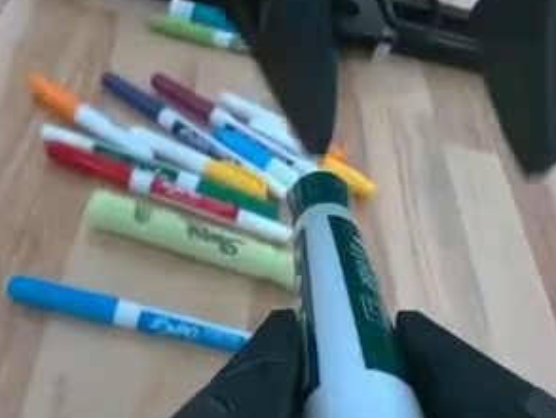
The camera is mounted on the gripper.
Operator: The spot at (355, 276) or the spot at (278, 348), farther from camera?
Robot: spot at (355, 276)
Operator: Depth of the green-and-white marker seen at (333, 291) from the viewer, in mm? Roughly is fine.
Robot: 104
Operator: the spot at (0, 276) further from lens than the spot at (186, 35)
Answer yes or no.
Robot: no
Operator: What's the camera's distance to the spot at (190, 19), in mm? Roughly is fine.
Robot: 452
Operator: Find the depth of the spot at (422, 48). (Unit: mm) Roughly is fine.
Robot: 503
